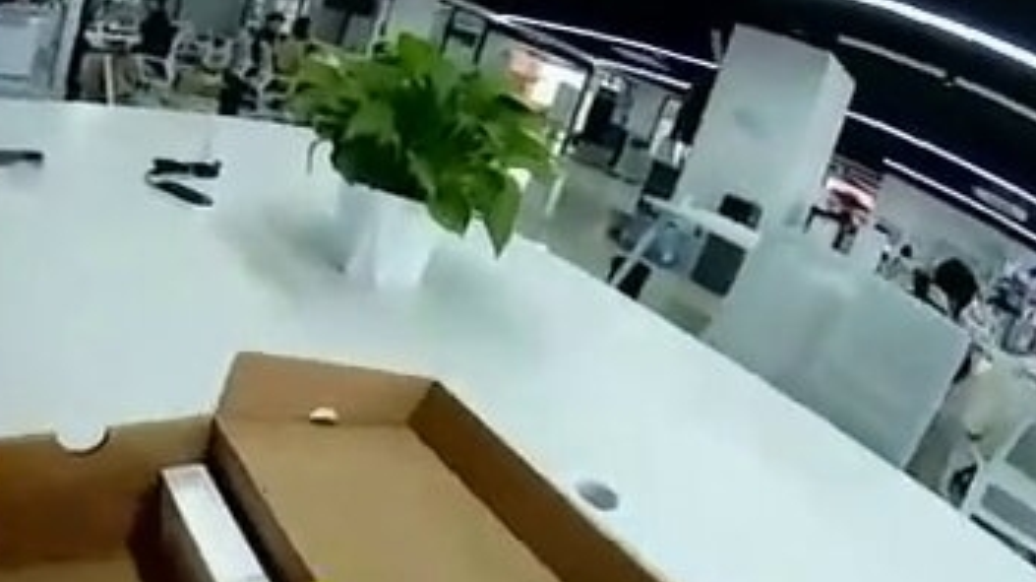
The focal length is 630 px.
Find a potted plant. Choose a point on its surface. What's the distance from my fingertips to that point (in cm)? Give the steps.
Where the fingertips would meet: pixel (506, 569), depth ≈ 12.8 cm
Potted plant: pixel (435, 143), depth ≈ 74.3 cm
Ahead = object depth - fingertip depth = 74.3 - 12.8 = 61.5 cm
Right of the fingertips ≈ -3.5 cm
Down from the fingertips ≈ -26.5 cm
Straight-line distance = √(ahead² + right² + down²) = √(61.5² + (-3.5)² + (-26.5)²) = 67.1 cm
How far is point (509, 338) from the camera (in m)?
0.815
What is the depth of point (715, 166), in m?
5.301
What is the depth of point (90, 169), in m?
0.934
